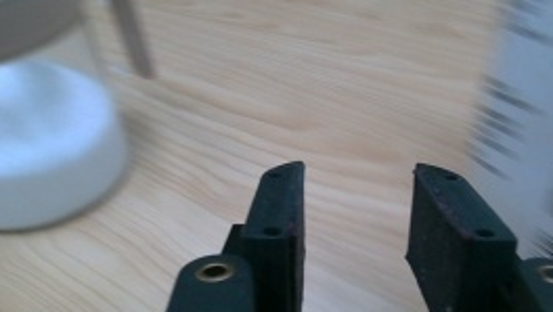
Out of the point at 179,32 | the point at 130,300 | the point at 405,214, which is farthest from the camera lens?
the point at 179,32

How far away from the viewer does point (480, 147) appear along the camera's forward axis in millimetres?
143

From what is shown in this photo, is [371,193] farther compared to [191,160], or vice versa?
[191,160]

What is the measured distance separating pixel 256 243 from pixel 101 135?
141 mm

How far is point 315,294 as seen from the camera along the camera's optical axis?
0.167 metres

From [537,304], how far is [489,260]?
0.46 inches

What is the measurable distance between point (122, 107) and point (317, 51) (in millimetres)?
135

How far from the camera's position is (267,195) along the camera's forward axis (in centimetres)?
9.0

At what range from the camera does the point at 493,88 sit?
13.5 cm

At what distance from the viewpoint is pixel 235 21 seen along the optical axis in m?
0.368

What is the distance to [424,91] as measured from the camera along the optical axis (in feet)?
0.908

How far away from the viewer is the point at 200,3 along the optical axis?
1.315 feet

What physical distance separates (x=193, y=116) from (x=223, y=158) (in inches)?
1.70

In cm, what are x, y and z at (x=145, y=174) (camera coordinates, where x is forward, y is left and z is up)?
(22.7, 6.3, -0.9)

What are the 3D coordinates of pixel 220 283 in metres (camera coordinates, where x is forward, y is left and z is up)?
(0.068, 0.008, -0.019)

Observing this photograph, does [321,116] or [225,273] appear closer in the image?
[225,273]

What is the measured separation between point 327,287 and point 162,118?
14.5 centimetres

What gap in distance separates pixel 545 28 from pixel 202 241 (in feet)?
0.474

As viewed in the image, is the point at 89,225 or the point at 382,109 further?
the point at 382,109

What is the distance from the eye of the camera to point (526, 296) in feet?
0.206

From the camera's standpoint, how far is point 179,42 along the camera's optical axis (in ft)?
1.121

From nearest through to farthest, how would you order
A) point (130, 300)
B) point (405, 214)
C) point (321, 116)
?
point (130, 300) < point (405, 214) < point (321, 116)

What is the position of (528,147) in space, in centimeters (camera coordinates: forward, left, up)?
(12.6, -7.3, 0.3)
